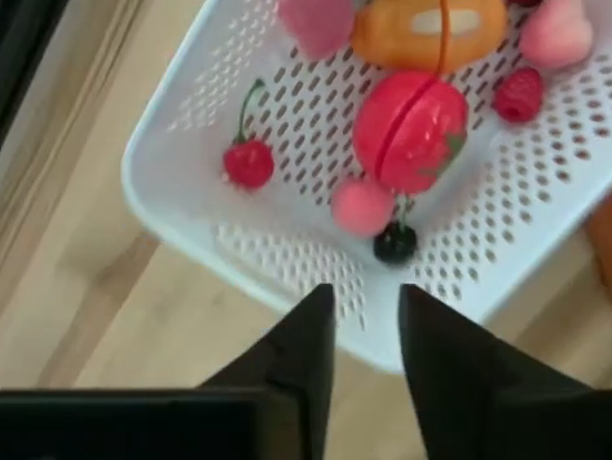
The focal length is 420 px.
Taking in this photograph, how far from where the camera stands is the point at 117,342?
27.8cm

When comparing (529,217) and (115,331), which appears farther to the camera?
(115,331)

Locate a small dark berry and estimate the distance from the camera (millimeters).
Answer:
[396, 242], 227 millimeters

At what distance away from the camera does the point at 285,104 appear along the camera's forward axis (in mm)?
220

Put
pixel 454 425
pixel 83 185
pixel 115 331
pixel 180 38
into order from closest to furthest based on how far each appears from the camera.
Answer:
1. pixel 454 425
2. pixel 180 38
3. pixel 83 185
4. pixel 115 331

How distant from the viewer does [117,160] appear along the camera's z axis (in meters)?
0.235

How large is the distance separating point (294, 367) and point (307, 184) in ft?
0.581

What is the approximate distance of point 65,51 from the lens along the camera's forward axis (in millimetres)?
216

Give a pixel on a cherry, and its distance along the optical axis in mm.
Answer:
[247,161], 221 mm

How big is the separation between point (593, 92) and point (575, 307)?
0.481 ft

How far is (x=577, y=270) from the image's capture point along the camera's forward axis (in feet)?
0.824

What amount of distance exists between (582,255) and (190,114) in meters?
0.240

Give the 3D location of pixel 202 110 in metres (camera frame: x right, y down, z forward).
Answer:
(-0.046, -0.053, 0.191)

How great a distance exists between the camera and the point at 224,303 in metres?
0.266

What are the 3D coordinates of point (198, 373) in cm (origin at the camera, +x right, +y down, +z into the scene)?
(-7.1, 9.6, 28.4)

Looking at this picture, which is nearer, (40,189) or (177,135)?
(177,135)

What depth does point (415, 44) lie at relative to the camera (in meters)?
0.182

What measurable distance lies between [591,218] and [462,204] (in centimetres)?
8.5

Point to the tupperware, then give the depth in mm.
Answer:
(242, 242), 185 mm

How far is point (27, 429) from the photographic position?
1.43 inches
